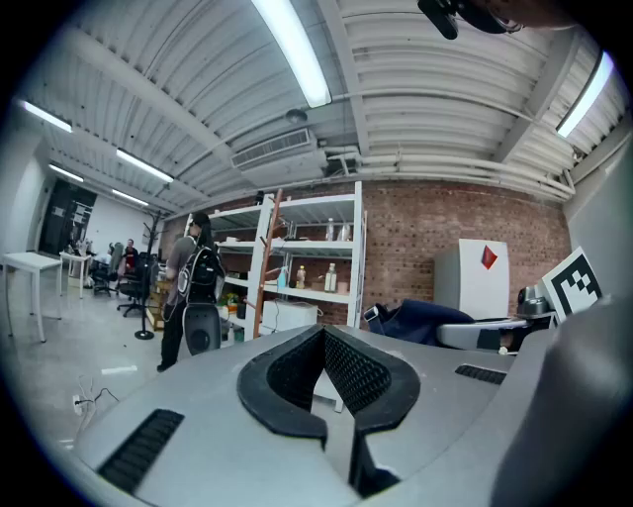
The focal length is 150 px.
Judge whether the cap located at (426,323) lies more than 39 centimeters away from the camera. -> No
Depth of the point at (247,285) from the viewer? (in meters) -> Depth: 1.415 meters.
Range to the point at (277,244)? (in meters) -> Close to 1.394 meters.
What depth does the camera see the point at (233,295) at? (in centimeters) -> Roughly 179.5 centimeters.
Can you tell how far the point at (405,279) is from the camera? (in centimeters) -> The point at (405,279) sits about 156.1 centimeters away.
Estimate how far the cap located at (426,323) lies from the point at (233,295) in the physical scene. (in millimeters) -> About 2139 millimeters apart.
